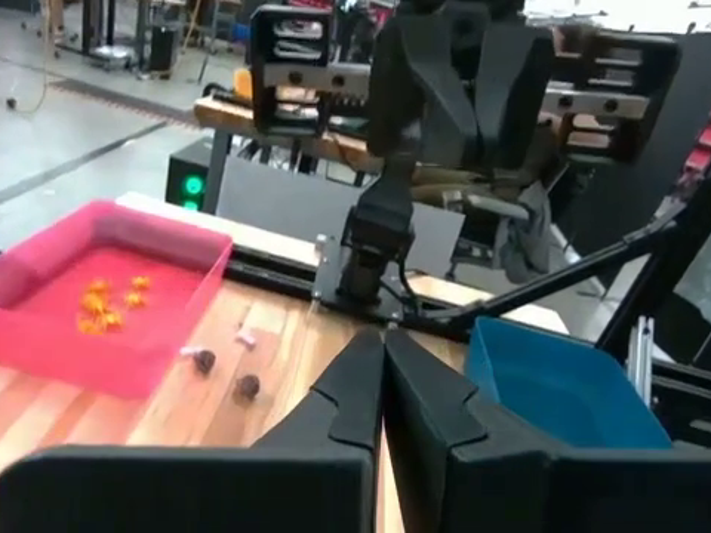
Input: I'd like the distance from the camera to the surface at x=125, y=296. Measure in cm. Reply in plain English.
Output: The surface at x=125, y=296 lies at roughly 55.2 cm from the camera.
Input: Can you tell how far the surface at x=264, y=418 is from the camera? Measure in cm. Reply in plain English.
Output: From the lens, the surface at x=264, y=418 is about 45.3 cm away.
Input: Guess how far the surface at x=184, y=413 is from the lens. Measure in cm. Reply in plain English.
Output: The surface at x=184, y=413 is at a depth of 43.2 cm.
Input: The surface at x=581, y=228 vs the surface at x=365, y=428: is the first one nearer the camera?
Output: No
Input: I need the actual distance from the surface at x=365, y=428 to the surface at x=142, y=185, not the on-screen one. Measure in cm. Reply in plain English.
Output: From the surface at x=365, y=428 to the surface at x=142, y=185 it is 327.8 cm.
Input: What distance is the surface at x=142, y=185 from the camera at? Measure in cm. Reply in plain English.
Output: The distance between the lens and the surface at x=142, y=185 is 300.0 cm.
